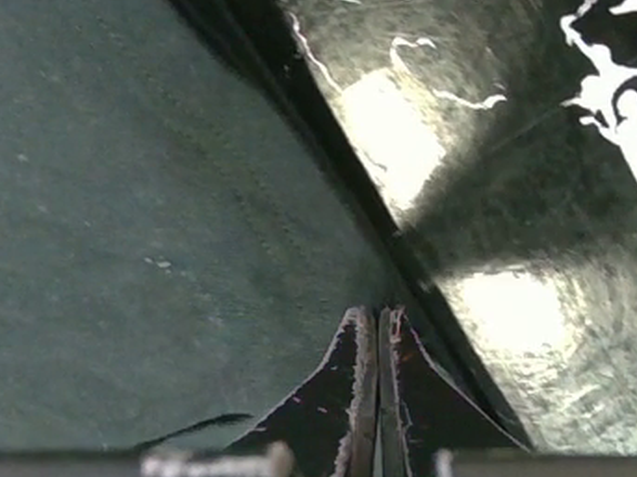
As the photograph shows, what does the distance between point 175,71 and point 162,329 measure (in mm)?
70

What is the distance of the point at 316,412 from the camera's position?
0.307 feet

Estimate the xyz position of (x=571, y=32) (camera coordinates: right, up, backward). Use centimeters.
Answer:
(4.4, 3.6, -12.3)

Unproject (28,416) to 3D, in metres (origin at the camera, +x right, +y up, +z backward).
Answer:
(-0.086, -0.053, -0.225)

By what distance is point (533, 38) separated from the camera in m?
0.126

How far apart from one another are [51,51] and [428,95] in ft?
0.274

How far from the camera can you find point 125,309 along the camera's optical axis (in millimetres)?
192

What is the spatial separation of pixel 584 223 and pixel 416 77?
4.3cm

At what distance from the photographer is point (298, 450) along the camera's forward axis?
0.082 metres

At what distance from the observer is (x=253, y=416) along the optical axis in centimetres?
19.4

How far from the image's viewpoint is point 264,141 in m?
0.153

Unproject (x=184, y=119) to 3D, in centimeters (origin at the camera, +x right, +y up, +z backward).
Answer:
(-2.8, 2.5, -15.8)

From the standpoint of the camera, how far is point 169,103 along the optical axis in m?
0.157

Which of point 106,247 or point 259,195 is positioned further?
point 106,247

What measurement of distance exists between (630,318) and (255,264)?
83 millimetres

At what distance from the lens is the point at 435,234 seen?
0.151 meters

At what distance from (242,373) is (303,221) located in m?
0.050

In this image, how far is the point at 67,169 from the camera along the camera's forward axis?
17.6cm

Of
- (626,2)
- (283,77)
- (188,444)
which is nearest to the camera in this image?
(626,2)

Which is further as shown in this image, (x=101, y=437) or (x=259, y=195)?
(x=101, y=437)

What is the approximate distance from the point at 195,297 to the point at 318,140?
5.6 centimetres

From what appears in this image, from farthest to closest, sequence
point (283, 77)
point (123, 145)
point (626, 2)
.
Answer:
point (123, 145)
point (283, 77)
point (626, 2)

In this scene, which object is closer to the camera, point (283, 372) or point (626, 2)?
point (626, 2)
